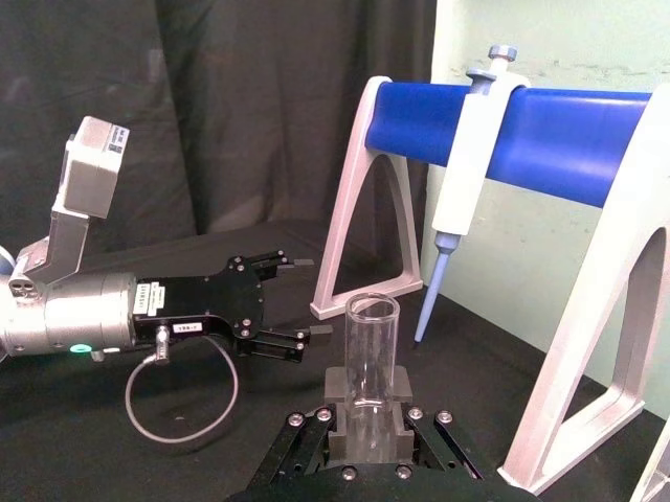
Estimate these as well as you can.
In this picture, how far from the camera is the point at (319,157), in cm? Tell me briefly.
The point at (319,157) is at a depth of 78.1 cm.
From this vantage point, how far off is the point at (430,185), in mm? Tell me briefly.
The range from the camera to the point at (430,185) is 884 mm.
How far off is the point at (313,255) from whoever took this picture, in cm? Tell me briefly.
The point at (313,255) sits 66.6 cm from the camera.
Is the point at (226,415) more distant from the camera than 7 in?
Yep.
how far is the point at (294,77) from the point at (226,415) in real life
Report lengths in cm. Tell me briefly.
Measured point to point, the point at (226,415) and the point at (294,77) are 57.7 cm apart.
